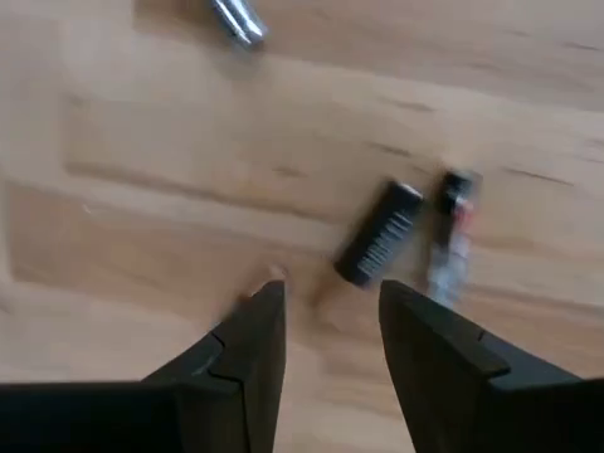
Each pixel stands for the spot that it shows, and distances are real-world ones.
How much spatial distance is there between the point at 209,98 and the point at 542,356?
0.485 ft

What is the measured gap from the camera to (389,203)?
13.2 centimetres

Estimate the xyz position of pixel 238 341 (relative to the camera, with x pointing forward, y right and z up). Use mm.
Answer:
(69, -11, -20)

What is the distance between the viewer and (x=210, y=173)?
0.136 meters

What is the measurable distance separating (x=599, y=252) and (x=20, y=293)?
0.210 meters

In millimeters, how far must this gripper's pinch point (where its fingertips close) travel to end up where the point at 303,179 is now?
43

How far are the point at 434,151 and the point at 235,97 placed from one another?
0.065 m

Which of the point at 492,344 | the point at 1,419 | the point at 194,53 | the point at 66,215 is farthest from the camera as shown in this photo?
the point at 66,215

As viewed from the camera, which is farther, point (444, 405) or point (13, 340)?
point (13, 340)

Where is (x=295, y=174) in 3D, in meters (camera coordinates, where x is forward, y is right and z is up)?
(0.134, -0.002, 0.017)

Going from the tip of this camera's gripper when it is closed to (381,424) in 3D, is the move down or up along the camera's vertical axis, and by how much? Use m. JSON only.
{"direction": "down", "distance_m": 0.061}

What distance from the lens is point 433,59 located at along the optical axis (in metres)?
0.120

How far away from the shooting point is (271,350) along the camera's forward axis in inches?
3.00

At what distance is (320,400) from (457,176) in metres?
0.100

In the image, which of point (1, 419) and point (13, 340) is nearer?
point (1, 419)

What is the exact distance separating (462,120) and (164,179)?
0.322 ft

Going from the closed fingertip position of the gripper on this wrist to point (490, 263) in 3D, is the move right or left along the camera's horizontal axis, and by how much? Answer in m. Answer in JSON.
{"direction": "right", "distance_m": 0.054}

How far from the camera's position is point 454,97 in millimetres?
123

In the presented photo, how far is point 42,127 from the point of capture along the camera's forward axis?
13.5 centimetres

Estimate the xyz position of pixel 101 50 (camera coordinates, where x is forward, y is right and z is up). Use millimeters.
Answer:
(126, -63, 55)

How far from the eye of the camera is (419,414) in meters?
0.080

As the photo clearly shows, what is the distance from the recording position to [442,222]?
0.442 ft

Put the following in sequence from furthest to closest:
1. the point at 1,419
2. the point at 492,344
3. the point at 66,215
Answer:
the point at 66,215 → the point at 492,344 → the point at 1,419

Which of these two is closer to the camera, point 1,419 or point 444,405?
point 1,419

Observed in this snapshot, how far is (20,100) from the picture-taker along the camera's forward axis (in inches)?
5.23

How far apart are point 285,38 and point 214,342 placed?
0.093 metres

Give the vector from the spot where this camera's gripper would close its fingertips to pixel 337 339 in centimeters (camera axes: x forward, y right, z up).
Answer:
(4.3, 0.3, -2.3)
